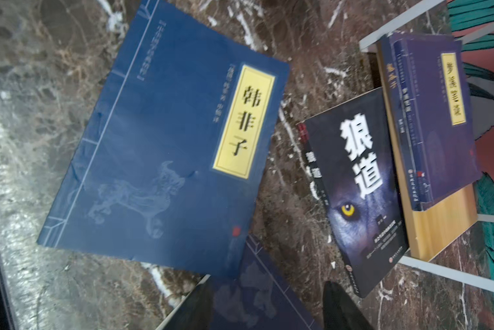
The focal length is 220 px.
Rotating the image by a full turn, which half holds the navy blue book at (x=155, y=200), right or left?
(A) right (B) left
B
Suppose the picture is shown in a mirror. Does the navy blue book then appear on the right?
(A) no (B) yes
B
